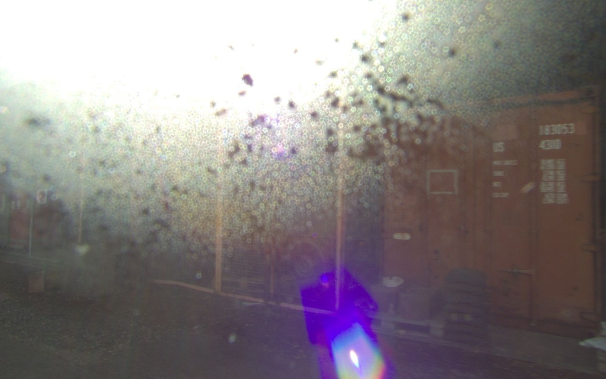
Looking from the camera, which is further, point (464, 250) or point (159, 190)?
point (159, 190)

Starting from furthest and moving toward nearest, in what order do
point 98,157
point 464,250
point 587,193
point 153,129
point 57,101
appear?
point 57,101
point 98,157
point 153,129
point 464,250
point 587,193

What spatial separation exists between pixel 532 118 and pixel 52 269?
27.4 ft

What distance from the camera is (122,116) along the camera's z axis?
62.4 ft

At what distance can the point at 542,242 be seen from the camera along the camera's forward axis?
15.6 feet

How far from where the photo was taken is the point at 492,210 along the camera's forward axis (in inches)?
198

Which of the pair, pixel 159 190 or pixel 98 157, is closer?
pixel 159 190

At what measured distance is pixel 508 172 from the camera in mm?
4959

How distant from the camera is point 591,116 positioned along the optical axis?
4.54 meters

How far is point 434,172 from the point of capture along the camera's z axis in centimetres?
539

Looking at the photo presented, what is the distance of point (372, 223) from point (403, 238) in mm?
1110

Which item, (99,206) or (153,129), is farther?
(99,206)

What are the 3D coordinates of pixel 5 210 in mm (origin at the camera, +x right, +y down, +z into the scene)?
(-8007, 529, 11327)

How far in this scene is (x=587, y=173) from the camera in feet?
14.9

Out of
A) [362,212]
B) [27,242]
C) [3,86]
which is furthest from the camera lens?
[27,242]

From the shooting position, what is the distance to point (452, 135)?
529 cm

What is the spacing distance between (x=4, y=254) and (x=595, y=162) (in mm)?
11693

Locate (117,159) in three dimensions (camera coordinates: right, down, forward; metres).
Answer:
(-5.73, -0.90, 13.05)

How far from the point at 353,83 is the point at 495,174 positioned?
201cm

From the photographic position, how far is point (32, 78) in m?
9.19

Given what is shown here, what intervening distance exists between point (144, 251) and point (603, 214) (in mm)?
6158

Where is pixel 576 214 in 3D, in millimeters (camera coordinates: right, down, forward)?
(2918, 258, 4601)

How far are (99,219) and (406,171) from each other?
10.2 metres
